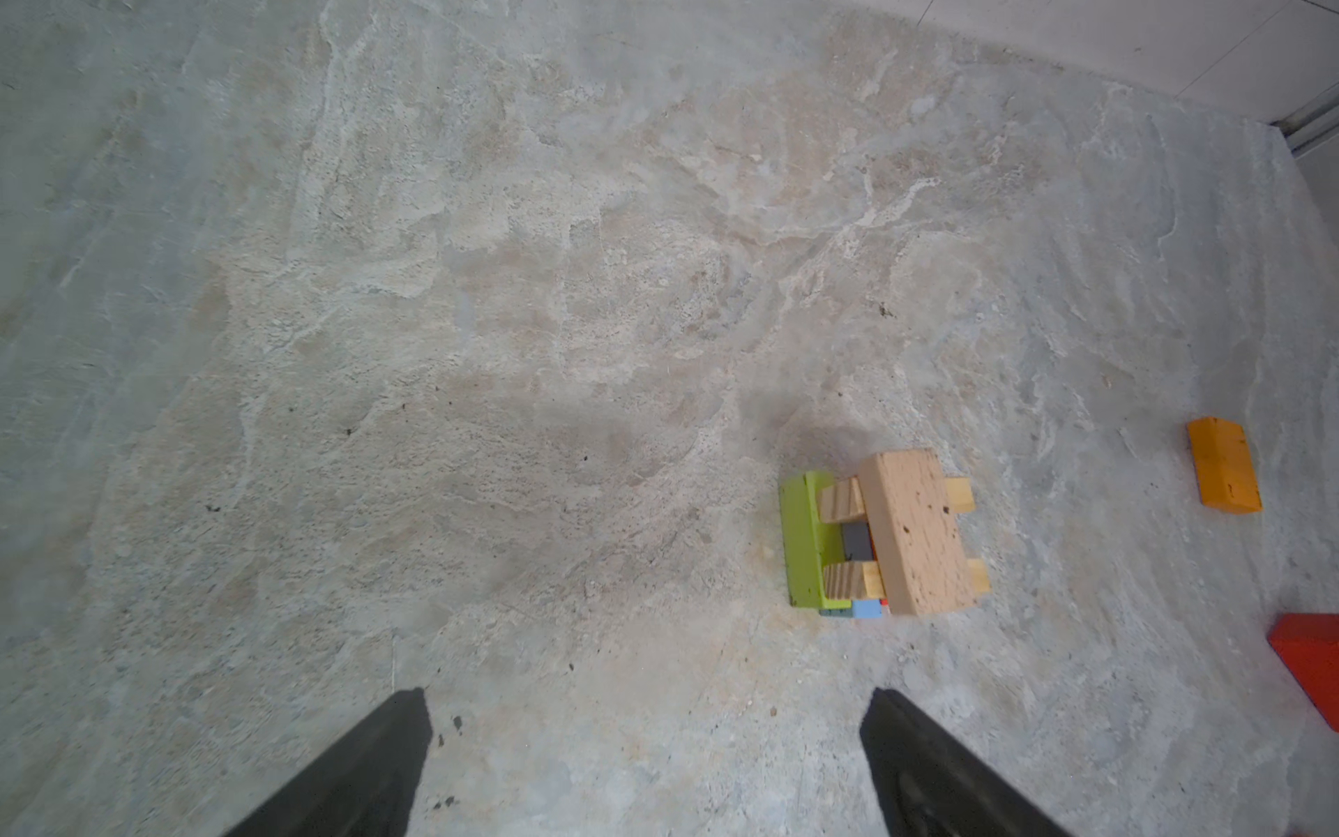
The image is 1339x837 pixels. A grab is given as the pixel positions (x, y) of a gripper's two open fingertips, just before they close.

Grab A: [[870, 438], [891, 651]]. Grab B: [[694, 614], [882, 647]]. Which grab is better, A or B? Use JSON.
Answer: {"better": "A", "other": "slips"}

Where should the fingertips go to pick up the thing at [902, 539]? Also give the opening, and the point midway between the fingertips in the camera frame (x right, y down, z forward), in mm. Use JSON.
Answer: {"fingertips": [[859, 439], [877, 647]], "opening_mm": 85, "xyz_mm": [99, 38, 209]}

